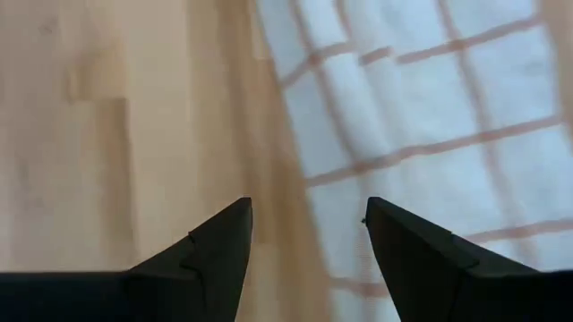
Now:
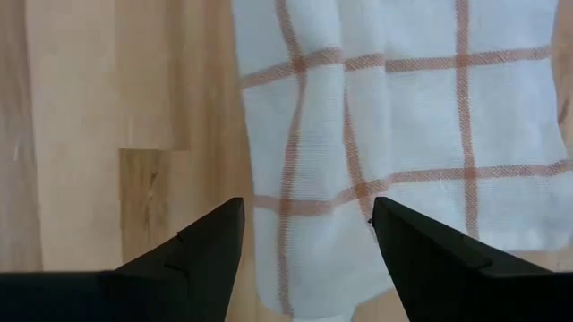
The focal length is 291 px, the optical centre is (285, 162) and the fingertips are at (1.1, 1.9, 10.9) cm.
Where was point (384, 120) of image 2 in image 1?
[428, 195]
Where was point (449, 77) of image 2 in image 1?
[477, 151]
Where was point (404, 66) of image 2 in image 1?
[437, 148]
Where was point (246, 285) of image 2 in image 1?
out of view
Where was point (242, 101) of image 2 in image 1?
[310, 197]
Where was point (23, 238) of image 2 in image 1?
out of view
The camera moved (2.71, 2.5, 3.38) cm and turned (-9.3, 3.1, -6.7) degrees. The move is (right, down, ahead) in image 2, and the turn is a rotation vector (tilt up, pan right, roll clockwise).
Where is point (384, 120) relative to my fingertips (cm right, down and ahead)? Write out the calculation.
Same point in image 1: (428, 195)
Lens distortion: small
Corrected for the turn = (428, 195) rotated by (9.3, -3.1, 6.7) degrees = (406, 162)
Shift in y = 162 − 120 = 42 px
Pixels from centre = 162 − 162 = 0 px
Depth = (focal length × move down − pixels from centre × move ahead) / shift = (291 × 2.5 − 0 × 3.38) / 42 = (727.5 − 0) / 42 = 727.5 / 42 = 17.3 cm
Right of the camera = (x − centre x) × depth / focal length = (384 − 285) × 17.3 / 291 = 5.9 cm
Down from the camera = (y − centre y) × depth / focal length = (120 − 162) × 17.3 / 291 = -2.5 cm
Offset = (right, down, depth) − fingertips = (5.9, -2.5, 17.3) − (1.1, 1.9, 10.9) = (4.8, -4.4, 6.4) cm
Would the fingertips close on that exact spot? no
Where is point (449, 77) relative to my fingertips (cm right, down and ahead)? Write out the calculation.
Same point in image 1: (477, 151)
Lens distortion: small
Corrected for the turn = (477, 151) rotated by (9.3, -3.1, 6.7) degrees = (460, 126)
Shift in y = 126 − 77 = 49 px
Pixels from centre = 126 − 162 = -36 px
Depth = (focal length × move down − pixels from centre × move ahead) / shift = (291 × 2.5 − (-36) × 3.38) / 49 = (727.5 − (-121.68)) / 49 = 849.18 / 49 = 17.3 cm
Right of the camera ≈ 9.9 cm
Down from the camera ≈ -5.1 cm
Offset = (right, down, depth) − fingertips = (9.9, -5.1, 17.3) − (1.1, 1.9, 10.9) = (8.8, -7.0, 6.4) cm
Would the fingertips close on that exact spot? no
